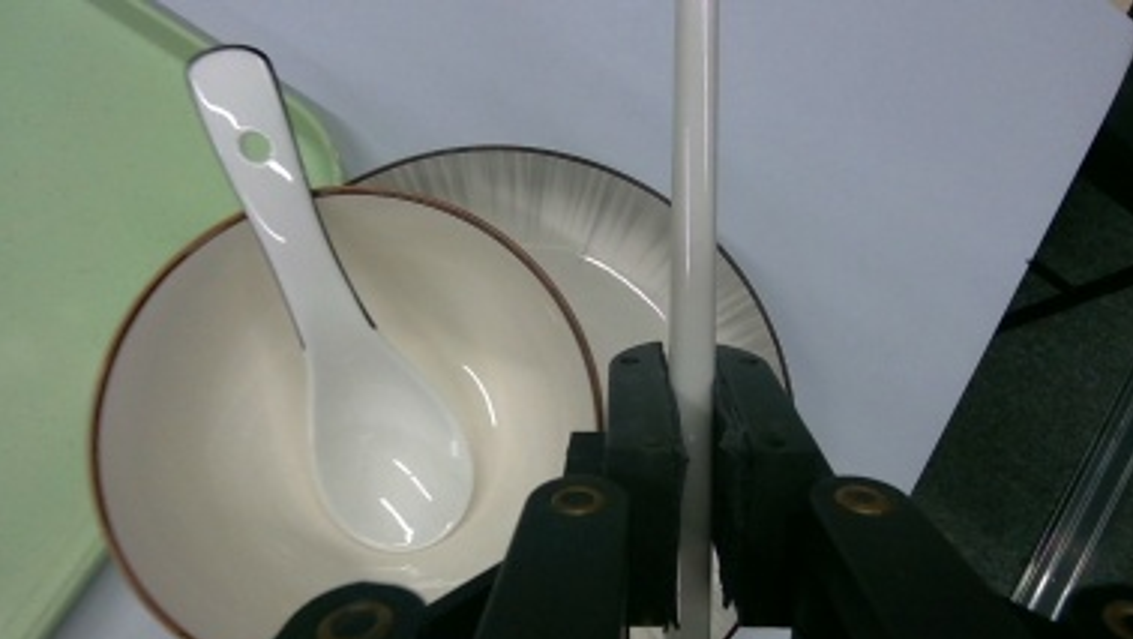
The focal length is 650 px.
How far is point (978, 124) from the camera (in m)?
0.26
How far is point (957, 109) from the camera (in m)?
0.26
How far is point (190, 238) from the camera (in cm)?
21.1
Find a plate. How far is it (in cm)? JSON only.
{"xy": [654, 283], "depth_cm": 22.1}
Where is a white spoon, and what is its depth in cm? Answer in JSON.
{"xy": [331, 361], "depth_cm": 17.0}
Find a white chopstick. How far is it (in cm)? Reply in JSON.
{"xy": [690, 226], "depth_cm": 9.6}
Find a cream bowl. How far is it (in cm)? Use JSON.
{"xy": [187, 496], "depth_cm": 16.0}
